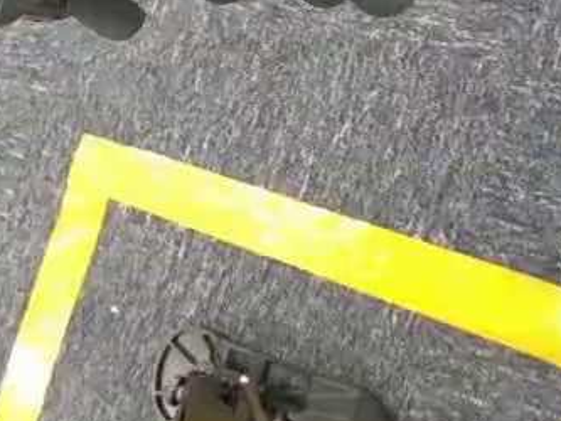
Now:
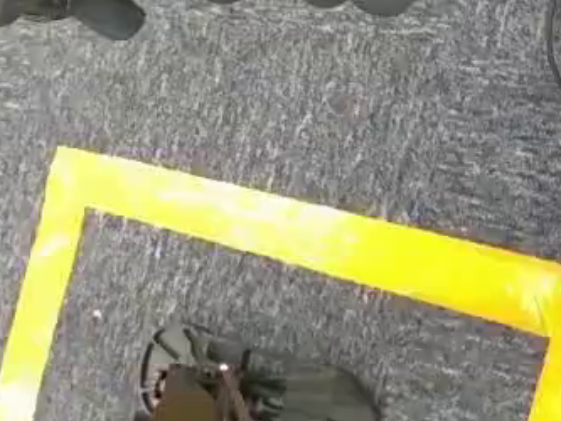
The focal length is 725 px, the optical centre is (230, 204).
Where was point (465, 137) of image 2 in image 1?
[512, 160]
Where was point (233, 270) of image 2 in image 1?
[258, 277]
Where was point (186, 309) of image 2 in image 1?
[206, 313]
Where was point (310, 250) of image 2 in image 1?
[340, 263]
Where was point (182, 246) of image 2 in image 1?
[207, 248]
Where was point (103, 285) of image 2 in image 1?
[122, 281]
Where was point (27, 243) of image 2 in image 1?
[46, 231]
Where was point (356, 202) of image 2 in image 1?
[391, 219]
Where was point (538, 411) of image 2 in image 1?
out of view
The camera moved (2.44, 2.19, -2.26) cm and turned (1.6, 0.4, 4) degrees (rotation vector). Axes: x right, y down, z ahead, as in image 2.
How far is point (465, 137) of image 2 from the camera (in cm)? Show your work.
Same point in image 1: (512, 160)
Lens distortion: small
With the camera's turn undone = (512, 160) rotated by (-1.6, -0.4, -4) degrees = (503, 161)
Shift in x = 503 - 465 = 38 px
Pixels from centre = 503 - 230 = 273 px
Depth = (focal length * move right - pixels from centre * move ahead) / shift = (725 * 2.44 - 273 * (-2.26)) / 38 = (1769 - (-616.98)) / 38 = 2385.98 / 38 = 62.8 cm
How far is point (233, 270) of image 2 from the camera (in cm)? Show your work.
Same point in image 1: (258, 277)
Lens distortion: small
With the camera's turn undone = (258, 277) rotated by (-1.6, -0.4, -4) degrees = (259, 296)
Shift in x = 259 - 233 = 26 px
Pixels from centre = 259 - 230 = 29 px
Depth = (focal length * move right - pixels from centre * move ahead) / shift = (725 * 2.44 - 29 * (-2.26)) / 26 = (1769 - (-65.54)) / 26 = 1834.54 / 26 = 70.6 cm
